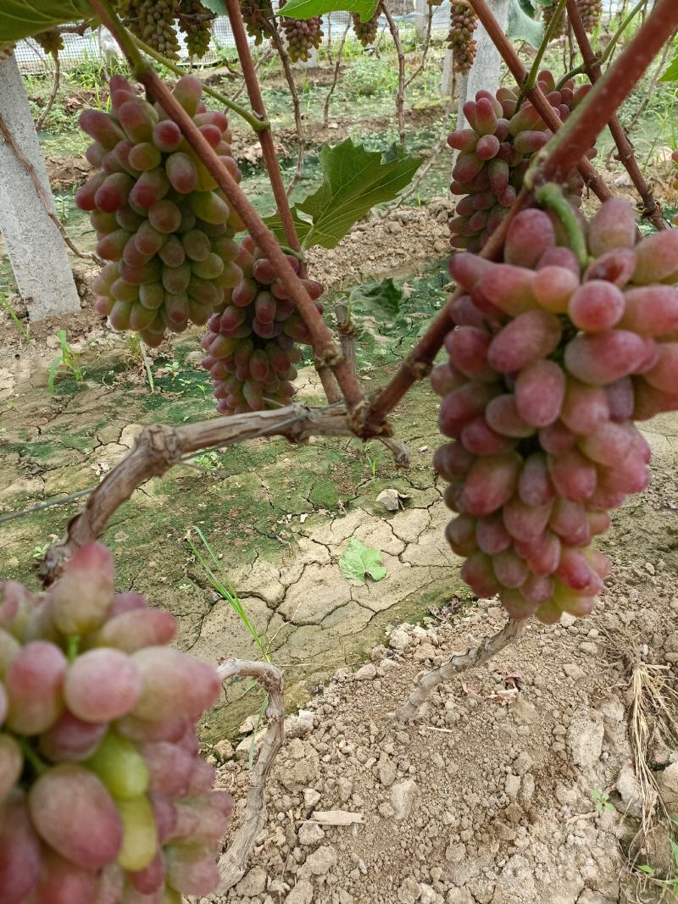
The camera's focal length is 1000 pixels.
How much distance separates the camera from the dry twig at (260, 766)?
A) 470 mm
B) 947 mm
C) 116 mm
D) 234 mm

B

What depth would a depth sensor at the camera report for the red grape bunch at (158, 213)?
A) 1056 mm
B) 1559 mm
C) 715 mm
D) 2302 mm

C

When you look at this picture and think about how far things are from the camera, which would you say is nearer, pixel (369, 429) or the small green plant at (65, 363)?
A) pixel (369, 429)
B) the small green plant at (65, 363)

A

